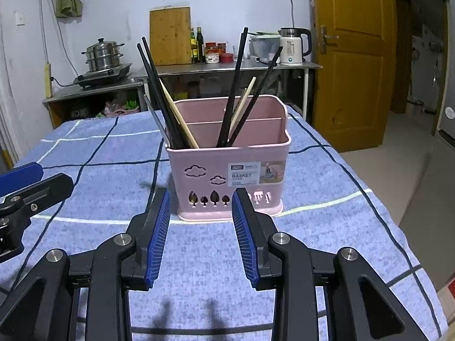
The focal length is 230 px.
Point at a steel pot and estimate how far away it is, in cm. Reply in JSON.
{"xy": [103, 55], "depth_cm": 136.2}
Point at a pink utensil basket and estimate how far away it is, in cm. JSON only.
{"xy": [208, 174], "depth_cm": 26.8}
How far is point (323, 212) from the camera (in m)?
0.274
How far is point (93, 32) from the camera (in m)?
1.576
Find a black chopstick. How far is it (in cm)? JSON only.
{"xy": [222, 140], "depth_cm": 27.6}
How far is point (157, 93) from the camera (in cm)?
27.2
